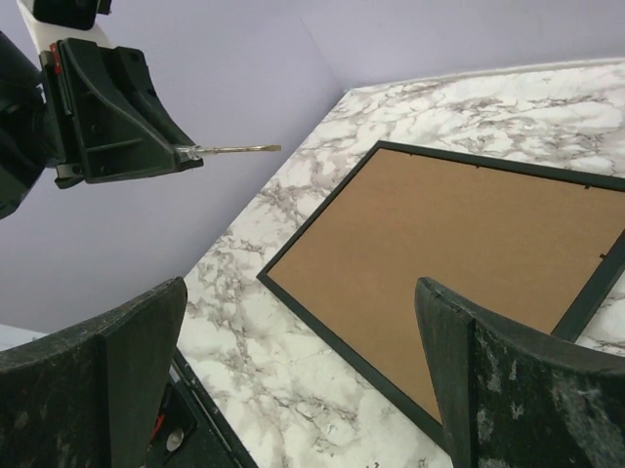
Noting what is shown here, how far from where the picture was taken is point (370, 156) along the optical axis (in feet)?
2.291

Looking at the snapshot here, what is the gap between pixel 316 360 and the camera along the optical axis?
0.492 meters

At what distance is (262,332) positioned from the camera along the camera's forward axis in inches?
22.86

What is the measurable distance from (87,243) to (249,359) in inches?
16.89

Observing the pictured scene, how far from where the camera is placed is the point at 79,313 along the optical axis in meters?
0.764

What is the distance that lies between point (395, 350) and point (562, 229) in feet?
0.731

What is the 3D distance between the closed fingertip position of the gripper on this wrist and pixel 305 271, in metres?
0.452

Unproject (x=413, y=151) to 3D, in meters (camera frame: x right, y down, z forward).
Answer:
(0.163, -0.142, 0.634)

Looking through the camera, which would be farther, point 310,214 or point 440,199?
point 310,214

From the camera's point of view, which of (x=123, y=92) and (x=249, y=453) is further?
(x=249, y=453)

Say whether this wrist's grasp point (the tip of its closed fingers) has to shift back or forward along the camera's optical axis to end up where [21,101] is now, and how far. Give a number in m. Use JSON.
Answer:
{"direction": "forward", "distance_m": 0.165}

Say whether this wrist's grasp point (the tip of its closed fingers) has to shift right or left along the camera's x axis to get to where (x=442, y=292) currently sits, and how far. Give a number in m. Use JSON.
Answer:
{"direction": "right", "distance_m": 0.047}

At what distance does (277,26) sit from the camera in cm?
87.1

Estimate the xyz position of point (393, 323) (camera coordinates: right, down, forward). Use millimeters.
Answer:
(92, 102, 453)

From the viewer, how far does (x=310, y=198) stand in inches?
29.29

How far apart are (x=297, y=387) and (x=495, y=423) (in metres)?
0.431

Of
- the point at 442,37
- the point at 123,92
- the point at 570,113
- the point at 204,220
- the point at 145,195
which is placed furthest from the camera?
the point at 204,220

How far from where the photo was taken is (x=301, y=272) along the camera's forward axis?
60.3 cm

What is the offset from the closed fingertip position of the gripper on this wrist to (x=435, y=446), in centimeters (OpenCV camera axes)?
(11.8, 17.6, 20.5)

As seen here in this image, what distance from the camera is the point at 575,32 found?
556mm

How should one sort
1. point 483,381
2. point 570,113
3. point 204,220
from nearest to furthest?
point 483,381 → point 570,113 → point 204,220

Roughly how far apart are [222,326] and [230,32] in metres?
0.613

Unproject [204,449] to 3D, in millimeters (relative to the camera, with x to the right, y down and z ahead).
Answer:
(-146, 281, 499)

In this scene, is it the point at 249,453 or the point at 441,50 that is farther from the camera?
the point at 441,50

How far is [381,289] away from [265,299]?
0.216m

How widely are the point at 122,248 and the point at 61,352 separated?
784 mm

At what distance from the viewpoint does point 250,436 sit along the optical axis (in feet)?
1.557
